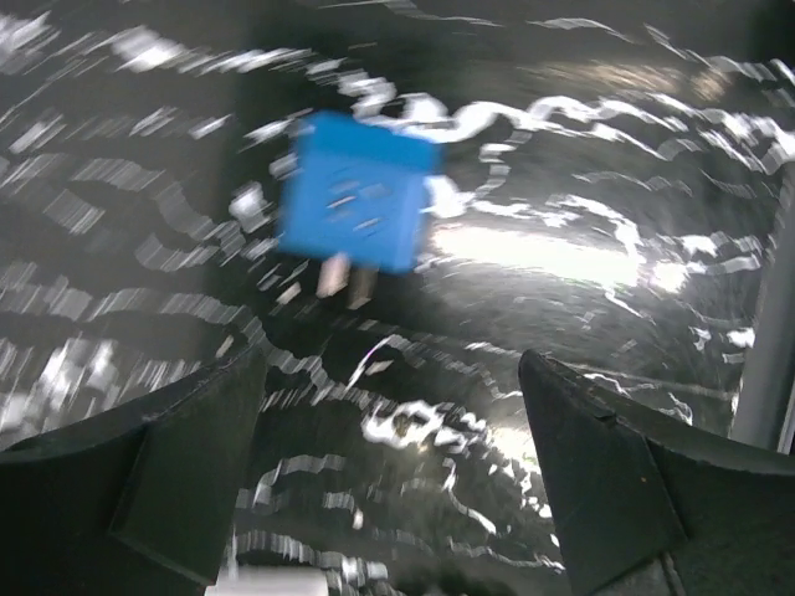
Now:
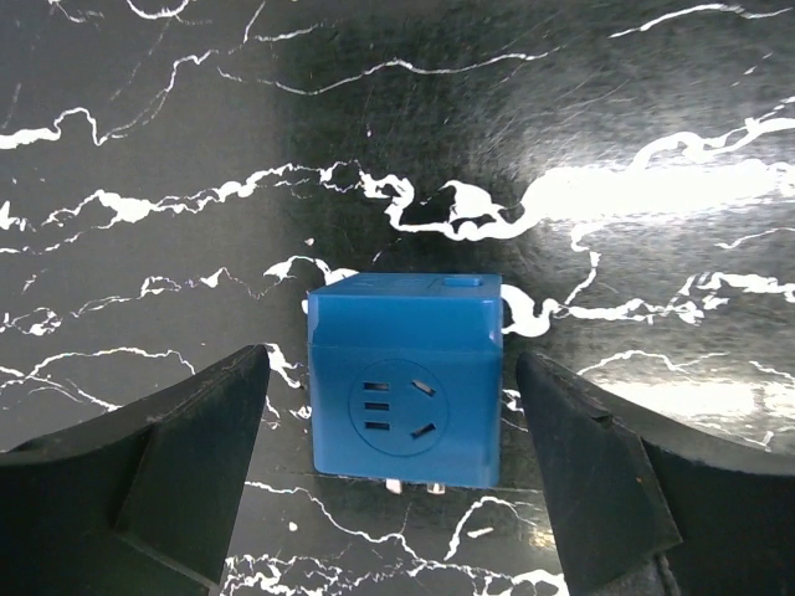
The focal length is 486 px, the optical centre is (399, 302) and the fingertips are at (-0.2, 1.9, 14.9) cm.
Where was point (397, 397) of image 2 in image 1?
[359, 193]
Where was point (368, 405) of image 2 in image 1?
[338, 195]
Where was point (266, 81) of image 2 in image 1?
out of view
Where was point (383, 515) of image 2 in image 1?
[308, 340]
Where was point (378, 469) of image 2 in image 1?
[331, 244]
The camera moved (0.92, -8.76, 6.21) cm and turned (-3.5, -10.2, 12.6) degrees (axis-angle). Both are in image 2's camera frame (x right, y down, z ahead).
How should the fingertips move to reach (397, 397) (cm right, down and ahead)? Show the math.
Match in image 1: (359, 193)
Lens distortion: small
Corrected for the turn = (359, 193) rotated by (3.5, 10.2, -12.6) degrees = (419, 164)
Parallax in y = 164 - 397 = -233 px
Pixels from centre = 164 - 302 = -138 px
Depth = (focal length * move down - pixels from centre * move ahead) / parallax = (486 * (-8.76) - (-138) * 6.21) / (-233) = (-4257.36 - (-856.98)) / (-233) = -3400.38 / (-233) = 14.6 cm
Right of the camera = (x - centre x) * depth / focal length = (397 - 399) * 14.6 / 486 = -0.1 cm
Down from the camera = (y - centre y) * depth / focal length = (397 - 302) * 14.6 / 486 = 2.9 cm
Offset = (right, down, depth) - fingertips = (-0.1, 2.9, 14.6) - (-0.2, 1.9, 14.9) = (0.1, 1.0, -0.3) cm
Would closing now pinch that exact spot? yes
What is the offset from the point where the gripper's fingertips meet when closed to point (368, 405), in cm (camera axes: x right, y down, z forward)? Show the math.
Match in image 1: (338, 195)
Lens distortion: small
Corrected for the turn = (338, 195) rotated by (3.5, 10.2, -12.6) degrees = (399, 171)
Parallax in y = 171 - 405 = -234 px
Pixels from centre = 171 - 302 = -131 px
Depth = (focal length * move down - pixels from centre * move ahead) / parallax = (486 * (-8.76) - (-131) * 6.21) / (-234) = (-4257.36 - (-813.51)) / (-234) = -3443.85 / (-234) = 14.7 cm
Right of the camera = (x - centre x) * depth / focal length = (368 - 399) * 14.7 / 486 = -0.9 cm
Down from the camera = (y - centre y) * depth / focal length = (405 - 302) * 14.7 / 486 = 3.1 cm
Offset = (right, down, depth) - fingertips = (-0.9, 3.1, 14.7) - (-0.2, 1.9, 14.9) = (-0.7, 1.2, -0.2) cm
Would closing now pinch that exact spot? yes
